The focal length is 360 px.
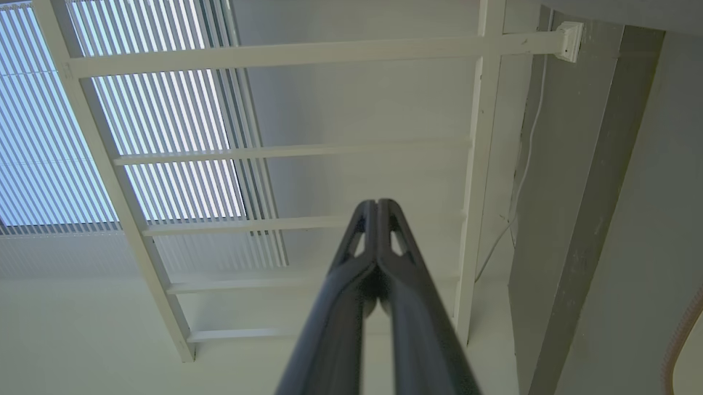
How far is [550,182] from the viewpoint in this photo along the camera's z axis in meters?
0.736

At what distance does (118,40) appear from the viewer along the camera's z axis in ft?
2.491

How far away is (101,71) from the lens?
0.682 m

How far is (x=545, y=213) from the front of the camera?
772mm

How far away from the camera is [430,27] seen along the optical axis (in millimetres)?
704

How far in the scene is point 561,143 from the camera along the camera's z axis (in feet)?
2.223

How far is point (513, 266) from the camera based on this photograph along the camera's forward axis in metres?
0.964

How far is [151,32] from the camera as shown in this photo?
75.4cm

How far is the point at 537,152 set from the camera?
77.6cm
